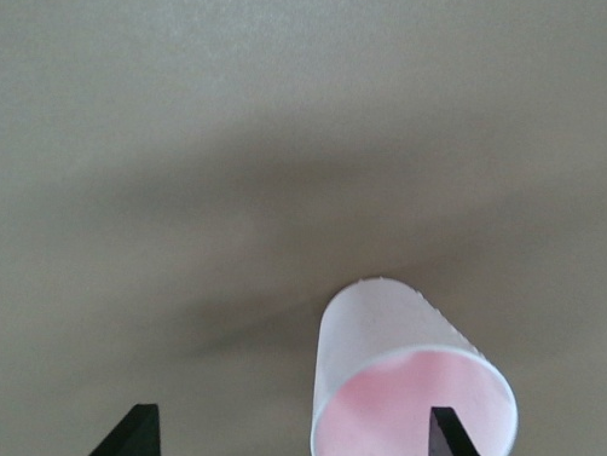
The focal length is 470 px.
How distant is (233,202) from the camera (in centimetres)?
21.7

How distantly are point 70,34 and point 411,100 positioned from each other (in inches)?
5.67

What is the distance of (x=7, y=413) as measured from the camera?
0.790 ft

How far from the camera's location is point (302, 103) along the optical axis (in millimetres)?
206

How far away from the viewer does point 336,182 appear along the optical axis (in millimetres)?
217

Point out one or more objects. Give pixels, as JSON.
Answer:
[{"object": "cup", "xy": [385, 363]}]

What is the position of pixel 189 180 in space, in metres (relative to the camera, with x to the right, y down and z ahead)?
(-0.051, -0.021, 0.213)

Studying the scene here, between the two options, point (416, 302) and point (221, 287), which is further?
point (221, 287)

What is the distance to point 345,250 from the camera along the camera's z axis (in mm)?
227

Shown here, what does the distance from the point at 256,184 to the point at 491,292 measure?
133 mm

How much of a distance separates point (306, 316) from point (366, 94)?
0.362 feet

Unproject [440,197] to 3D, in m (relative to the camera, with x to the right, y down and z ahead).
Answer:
(0.066, -0.014, 0.223)

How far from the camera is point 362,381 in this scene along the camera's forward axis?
0.236 meters

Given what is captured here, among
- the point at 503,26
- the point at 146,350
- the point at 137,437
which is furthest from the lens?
the point at 146,350

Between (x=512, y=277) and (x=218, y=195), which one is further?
(x=512, y=277)

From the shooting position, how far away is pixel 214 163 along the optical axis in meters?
0.211

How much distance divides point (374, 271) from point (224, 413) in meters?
0.111

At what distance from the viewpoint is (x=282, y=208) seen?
8.63 inches
